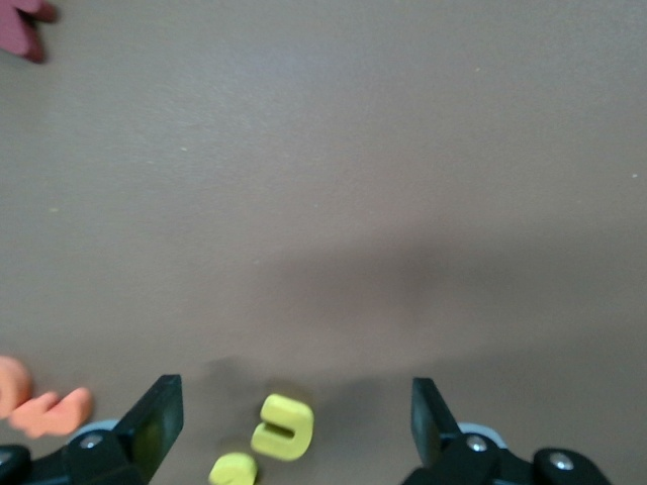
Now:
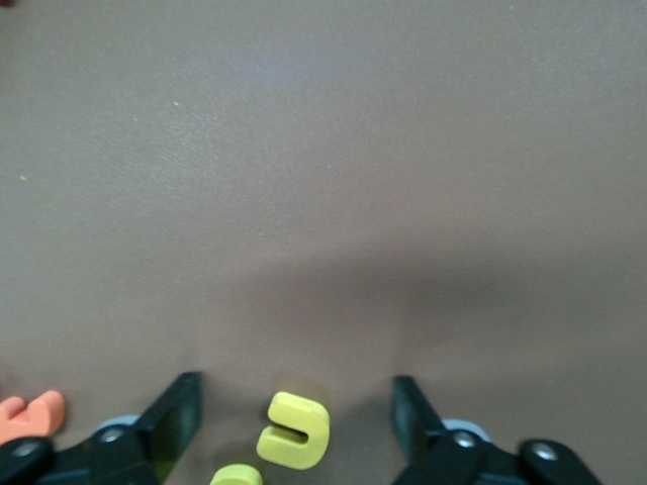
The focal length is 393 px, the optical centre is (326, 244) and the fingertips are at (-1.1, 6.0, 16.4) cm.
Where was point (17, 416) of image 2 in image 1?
[51, 410]
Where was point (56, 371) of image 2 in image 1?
[84, 368]
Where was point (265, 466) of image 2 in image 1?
[259, 457]
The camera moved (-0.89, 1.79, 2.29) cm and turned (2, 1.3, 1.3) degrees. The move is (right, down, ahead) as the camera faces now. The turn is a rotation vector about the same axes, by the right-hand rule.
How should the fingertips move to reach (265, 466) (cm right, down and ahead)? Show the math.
Match in image 1: (259, 457)
Lens distortion: small
Corrected for the turn = (259, 457) rotated by (-2, -1.3, -1.3) degrees = (253, 478)
Disparity in x = 253 - 265 = -12 px
Pixels from centre = 253 - 326 = -73 px
Depth = (focal length * move right - pixels from centre * move ahead) / disparity = (393 * (-0.89) - (-73) * 2.29) / (-12) = (-349.77 - (-167.17)) / (-12) = -182.6 / (-12) = 15.2 cm
Right of the camera = (x - centre x) * depth / focal length = (265 - 326) * 15.2 / 393 = -2.4 cm
Down from the camera = (y - centre y) * depth / focal length = (466 - 244) * 15.2 / 393 = 8.6 cm
Offset = (right, down, depth) - fingertips = (-2.4, 8.6, 15.2) - (-1.1, 6.0, 16.4) = (-1.3, 2.6, -1.2) cm
If I closed now, would that point be between the fingertips? no
